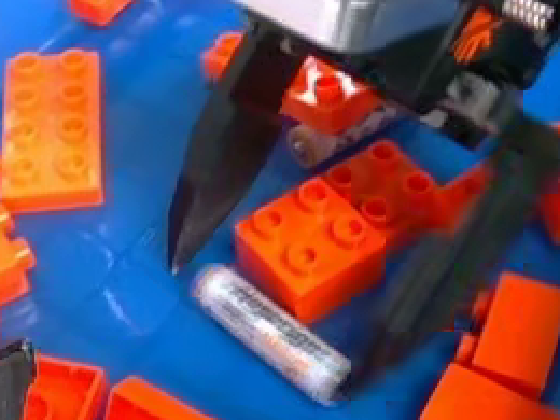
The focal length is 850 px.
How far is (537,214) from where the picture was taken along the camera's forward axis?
25.0 cm

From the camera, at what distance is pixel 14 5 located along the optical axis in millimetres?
280

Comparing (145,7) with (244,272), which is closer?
(244,272)

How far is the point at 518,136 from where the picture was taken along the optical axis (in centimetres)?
19.1

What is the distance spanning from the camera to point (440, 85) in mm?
187

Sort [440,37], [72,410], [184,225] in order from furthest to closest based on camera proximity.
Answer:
1. [184,225]
2. [72,410]
3. [440,37]

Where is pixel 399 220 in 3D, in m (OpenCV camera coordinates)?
(0.033, 0.003, 0.240)

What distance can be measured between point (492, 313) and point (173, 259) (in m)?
0.087

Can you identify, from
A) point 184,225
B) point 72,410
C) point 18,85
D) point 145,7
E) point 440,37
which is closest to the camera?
point 440,37

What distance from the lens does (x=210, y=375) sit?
21.9 centimetres

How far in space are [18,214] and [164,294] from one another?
5.4cm

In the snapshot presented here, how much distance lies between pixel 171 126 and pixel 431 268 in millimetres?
113

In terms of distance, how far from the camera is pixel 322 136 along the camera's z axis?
0.257 m

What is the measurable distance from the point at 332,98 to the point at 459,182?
4.4cm

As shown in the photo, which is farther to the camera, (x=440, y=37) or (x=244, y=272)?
(x=244, y=272)

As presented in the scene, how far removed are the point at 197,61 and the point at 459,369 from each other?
0.481 feet

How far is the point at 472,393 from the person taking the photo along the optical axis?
0.199 metres

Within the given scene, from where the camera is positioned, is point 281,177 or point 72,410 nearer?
point 72,410

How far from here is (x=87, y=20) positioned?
305mm

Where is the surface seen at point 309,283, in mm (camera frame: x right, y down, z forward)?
(7, 19, 217)

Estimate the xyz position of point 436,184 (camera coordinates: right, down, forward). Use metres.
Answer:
(0.044, -0.007, 0.246)

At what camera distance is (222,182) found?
0.235 metres

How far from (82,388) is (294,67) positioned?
0.101 metres
